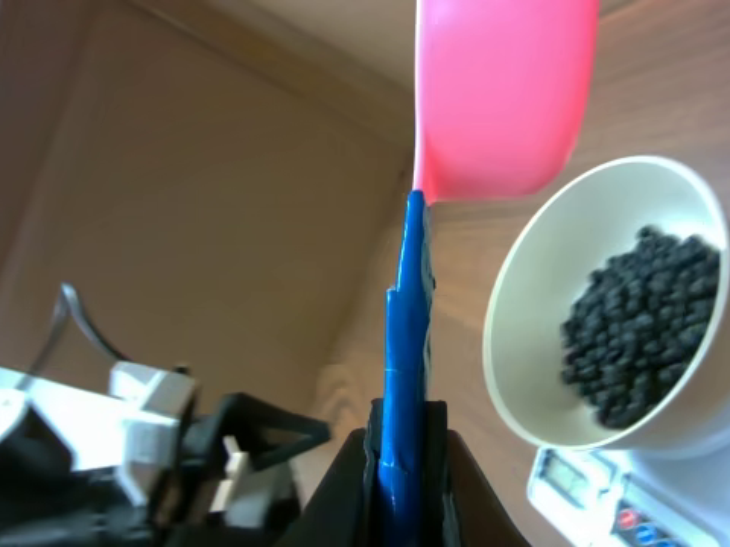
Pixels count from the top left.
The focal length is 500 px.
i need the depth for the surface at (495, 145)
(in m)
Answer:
Around 0.111 m.
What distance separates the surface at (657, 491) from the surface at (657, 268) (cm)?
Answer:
That's roughly 12.8 cm.
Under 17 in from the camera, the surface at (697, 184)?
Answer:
Yes.
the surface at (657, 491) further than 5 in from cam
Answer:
Yes.
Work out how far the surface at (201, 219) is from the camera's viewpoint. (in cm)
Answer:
The camera is 94.5 cm from the surface at (201, 219).
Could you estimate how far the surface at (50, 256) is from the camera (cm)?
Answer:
I'd estimate 90.4 cm.
